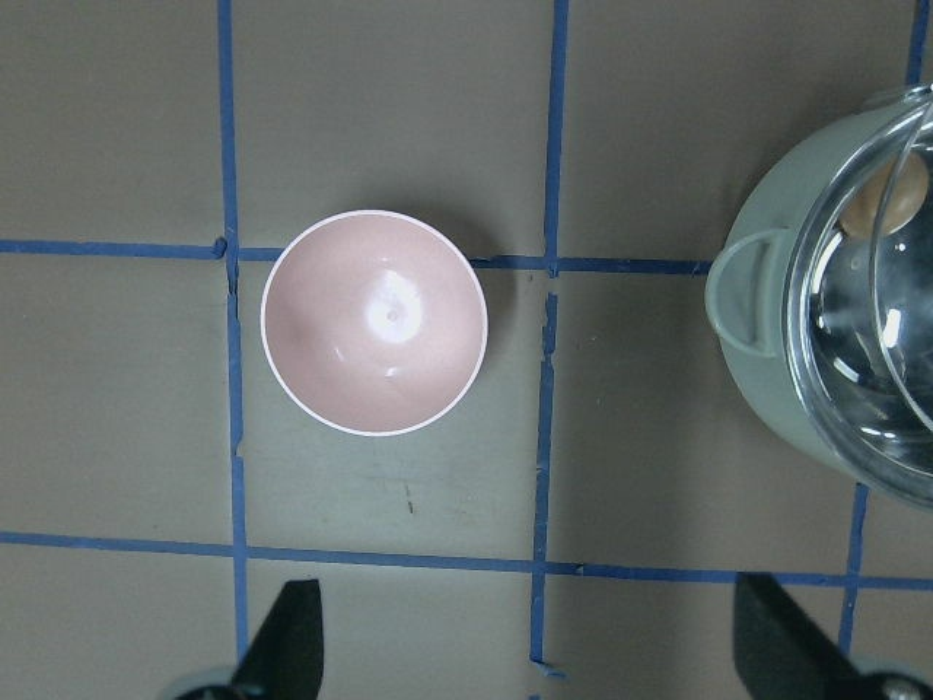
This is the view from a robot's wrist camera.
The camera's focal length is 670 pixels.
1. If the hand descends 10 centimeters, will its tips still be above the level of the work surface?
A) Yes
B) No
A
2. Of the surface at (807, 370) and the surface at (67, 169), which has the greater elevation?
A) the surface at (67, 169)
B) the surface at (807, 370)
B
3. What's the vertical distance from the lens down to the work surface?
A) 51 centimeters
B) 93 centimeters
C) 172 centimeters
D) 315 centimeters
A
